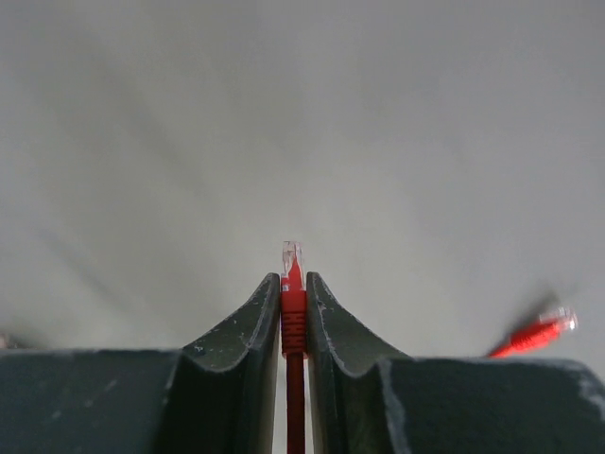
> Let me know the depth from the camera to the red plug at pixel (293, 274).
0.133 meters
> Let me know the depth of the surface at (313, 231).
0.223 meters
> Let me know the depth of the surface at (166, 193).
0.212 meters
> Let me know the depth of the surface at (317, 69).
0.182 meters
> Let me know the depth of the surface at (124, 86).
0.185 meters
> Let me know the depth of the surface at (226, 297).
0.247 meters
